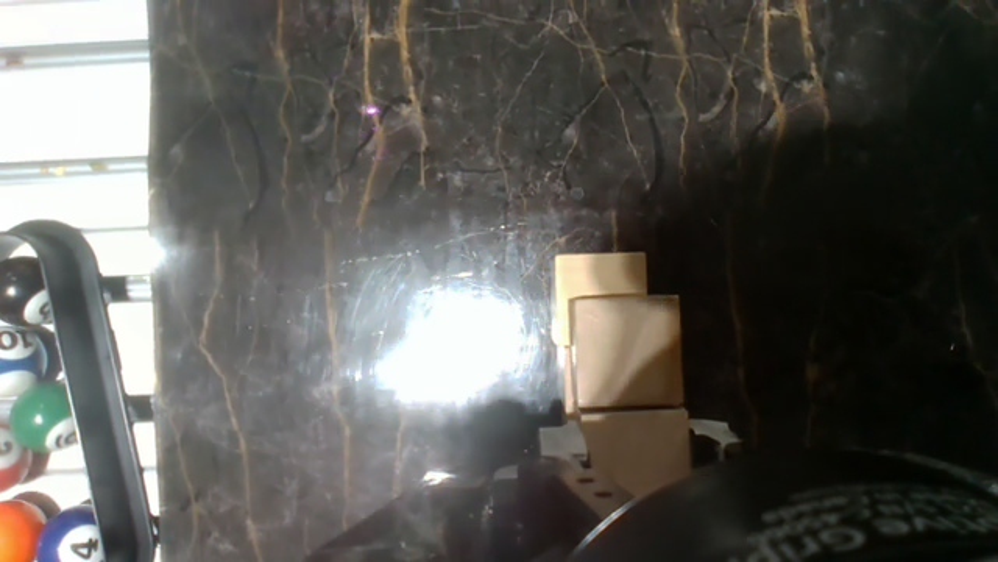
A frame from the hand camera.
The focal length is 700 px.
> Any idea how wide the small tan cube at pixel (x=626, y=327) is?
3.0 cm
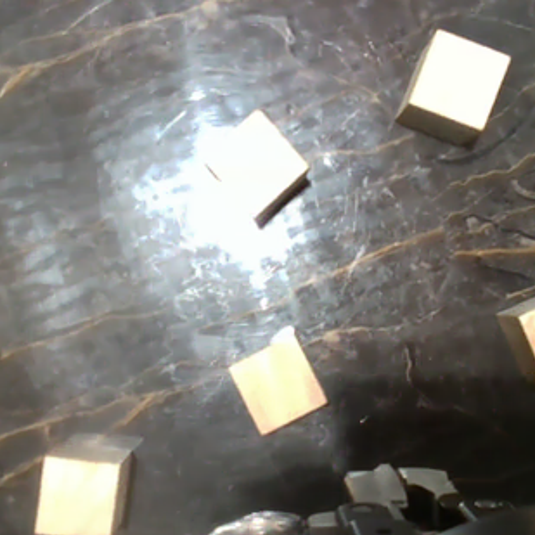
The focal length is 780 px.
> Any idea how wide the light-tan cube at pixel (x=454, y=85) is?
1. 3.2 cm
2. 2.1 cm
1. 3.2 cm
